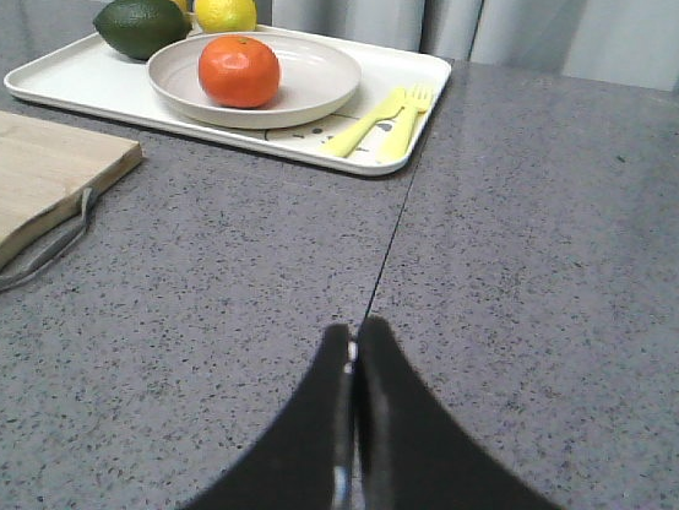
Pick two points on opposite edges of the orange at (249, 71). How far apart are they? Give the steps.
Actual size: about 7.0 cm
Endpoints: (199, 71), (280, 71)
Size in pixels = 280 - 199 = 81 px
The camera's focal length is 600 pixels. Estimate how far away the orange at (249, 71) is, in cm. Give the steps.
Distance = focal length * actual size / size in pixels = 600 * 7.0 / 81 = 51.9 cm
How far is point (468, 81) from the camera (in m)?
0.669
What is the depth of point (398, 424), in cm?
7.8
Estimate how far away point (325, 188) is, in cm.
46.4
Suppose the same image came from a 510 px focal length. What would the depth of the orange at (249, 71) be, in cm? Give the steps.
Distance = focal length * actual size / size in pixels = 510 * 7.0 / 81 = 44.1 cm
